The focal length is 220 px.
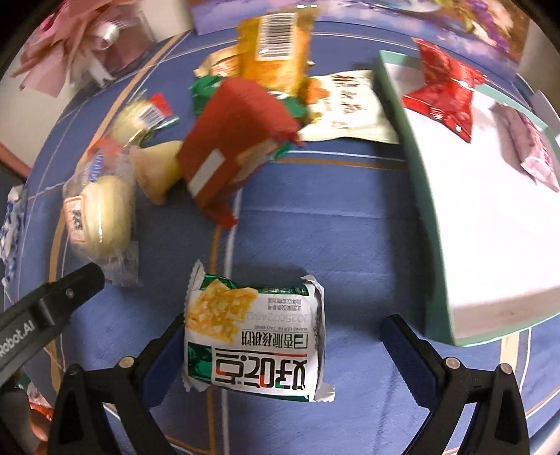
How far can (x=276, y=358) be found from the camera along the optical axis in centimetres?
7.8

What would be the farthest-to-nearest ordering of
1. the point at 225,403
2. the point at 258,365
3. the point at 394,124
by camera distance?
the point at 394,124, the point at 225,403, the point at 258,365

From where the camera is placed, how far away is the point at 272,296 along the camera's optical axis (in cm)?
9.1

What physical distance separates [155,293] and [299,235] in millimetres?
101

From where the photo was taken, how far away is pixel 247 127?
0.298 ft

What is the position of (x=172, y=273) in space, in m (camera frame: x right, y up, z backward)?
(-0.069, -0.028, -0.129)

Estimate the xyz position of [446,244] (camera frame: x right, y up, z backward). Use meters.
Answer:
(0.103, -0.008, -0.110)

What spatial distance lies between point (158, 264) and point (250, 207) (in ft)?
0.239

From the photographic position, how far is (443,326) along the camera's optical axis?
0.076 metres

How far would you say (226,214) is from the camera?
0.130 metres

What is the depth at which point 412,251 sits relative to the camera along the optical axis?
114 millimetres

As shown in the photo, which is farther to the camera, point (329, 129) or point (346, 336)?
point (329, 129)

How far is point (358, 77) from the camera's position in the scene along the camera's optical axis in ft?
0.469

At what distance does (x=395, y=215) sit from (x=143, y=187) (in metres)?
0.162

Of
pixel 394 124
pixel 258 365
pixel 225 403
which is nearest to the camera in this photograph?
pixel 258 365

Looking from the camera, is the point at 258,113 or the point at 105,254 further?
the point at 105,254

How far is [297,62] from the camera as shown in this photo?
4.92 inches

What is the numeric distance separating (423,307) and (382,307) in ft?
0.087

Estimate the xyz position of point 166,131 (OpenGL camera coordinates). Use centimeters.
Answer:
(-10.6, 9.2, -17.5)

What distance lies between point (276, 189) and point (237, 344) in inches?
3.62

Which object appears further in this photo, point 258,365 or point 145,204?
point 145,204

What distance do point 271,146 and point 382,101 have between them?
11.5 centimetres

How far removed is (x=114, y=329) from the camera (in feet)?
0.399
